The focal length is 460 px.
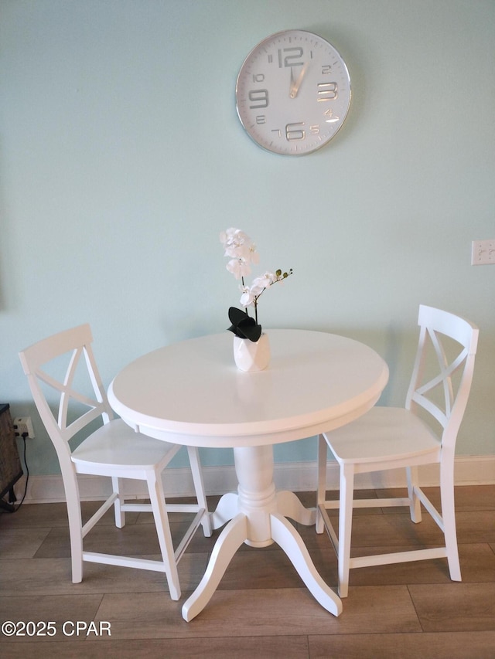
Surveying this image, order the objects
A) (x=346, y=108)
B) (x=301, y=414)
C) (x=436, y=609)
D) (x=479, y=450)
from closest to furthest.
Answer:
(x=301, y=414)
(x=436, y=609)
(x=346, y=108)
(x=479, y=450)

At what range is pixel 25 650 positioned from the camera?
1.46 metres

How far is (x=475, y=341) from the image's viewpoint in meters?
1.43

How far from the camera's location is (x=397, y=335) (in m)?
2.04

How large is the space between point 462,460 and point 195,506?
125cm

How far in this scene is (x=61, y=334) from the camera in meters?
1.75

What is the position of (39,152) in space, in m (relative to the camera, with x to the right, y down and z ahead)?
(-0.89, -0.75, 1.95)

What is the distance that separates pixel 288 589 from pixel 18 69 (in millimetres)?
2274

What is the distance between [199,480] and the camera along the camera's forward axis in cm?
192

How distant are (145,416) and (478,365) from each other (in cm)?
154

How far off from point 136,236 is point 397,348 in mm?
1260

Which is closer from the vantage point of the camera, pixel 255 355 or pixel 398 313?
pixel 255 355

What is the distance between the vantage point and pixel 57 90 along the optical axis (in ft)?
6.20

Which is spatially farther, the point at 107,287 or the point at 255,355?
the point at 107,287

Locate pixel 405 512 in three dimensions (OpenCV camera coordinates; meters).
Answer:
(0.69, 0.80, 2.01)

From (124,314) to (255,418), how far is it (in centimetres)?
110

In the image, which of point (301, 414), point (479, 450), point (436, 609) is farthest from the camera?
point (479, 450)

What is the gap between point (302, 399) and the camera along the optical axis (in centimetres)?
128

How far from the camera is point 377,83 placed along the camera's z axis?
182 centimetres

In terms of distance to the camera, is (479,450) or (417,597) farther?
(479,450)

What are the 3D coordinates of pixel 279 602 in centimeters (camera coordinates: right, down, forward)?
(11, 93, 157)

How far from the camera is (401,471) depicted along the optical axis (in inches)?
85.5

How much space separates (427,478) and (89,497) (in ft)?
5.37
